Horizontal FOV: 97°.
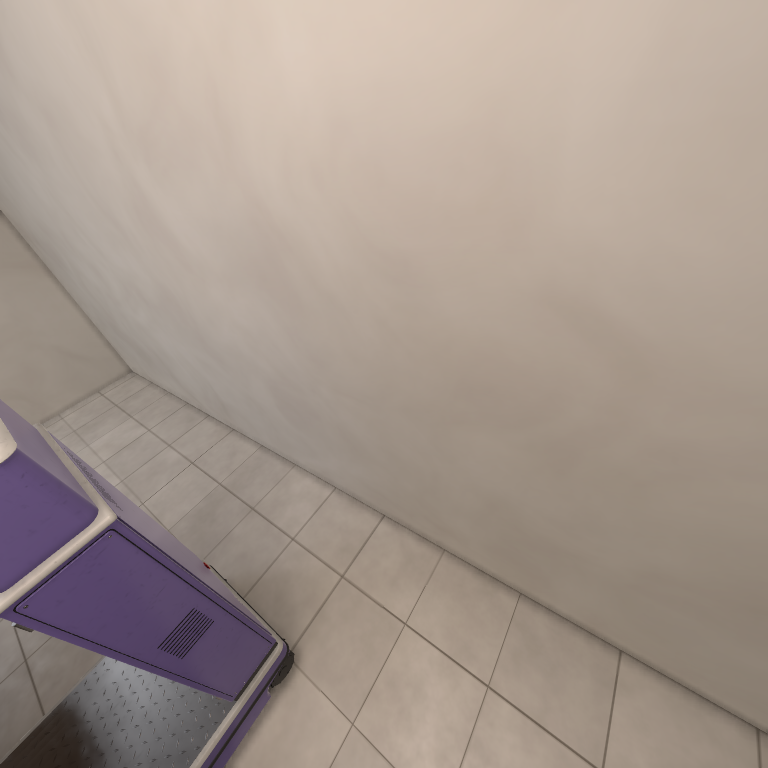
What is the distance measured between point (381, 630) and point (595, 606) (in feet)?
2.270

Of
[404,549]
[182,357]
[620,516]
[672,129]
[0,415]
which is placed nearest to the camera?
[672,129]

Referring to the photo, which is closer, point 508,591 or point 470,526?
point 470,526

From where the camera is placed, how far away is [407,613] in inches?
47.35

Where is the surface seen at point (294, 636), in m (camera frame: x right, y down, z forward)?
(-0.324, 0.913, 1.210)

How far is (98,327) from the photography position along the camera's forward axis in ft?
8.831

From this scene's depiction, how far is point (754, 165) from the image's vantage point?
32.2 cm

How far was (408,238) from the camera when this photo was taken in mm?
585

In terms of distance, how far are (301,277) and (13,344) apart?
2877mm

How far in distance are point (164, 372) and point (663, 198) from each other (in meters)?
2.669

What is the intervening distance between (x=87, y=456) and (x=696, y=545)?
2992 millimetres

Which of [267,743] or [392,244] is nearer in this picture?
[392,244]

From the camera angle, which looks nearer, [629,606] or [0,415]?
[0,415]

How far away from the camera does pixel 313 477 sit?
68.62 inches

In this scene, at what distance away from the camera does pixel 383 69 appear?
45.1cm

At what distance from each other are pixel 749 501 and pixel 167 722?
4.811 feet

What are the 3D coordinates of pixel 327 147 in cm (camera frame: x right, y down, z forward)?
(-9.6, -40.2, 56.9)

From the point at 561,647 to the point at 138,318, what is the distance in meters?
2.413

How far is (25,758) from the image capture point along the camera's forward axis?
93.5cm

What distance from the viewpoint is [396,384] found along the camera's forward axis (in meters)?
0.864

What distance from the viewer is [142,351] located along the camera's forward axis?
2309 millimetres

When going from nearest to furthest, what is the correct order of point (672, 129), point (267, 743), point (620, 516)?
point (672, 129), point (620, 516), point (267, 743)

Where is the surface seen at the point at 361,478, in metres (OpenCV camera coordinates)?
(-0.094, 0.396, 1.402)
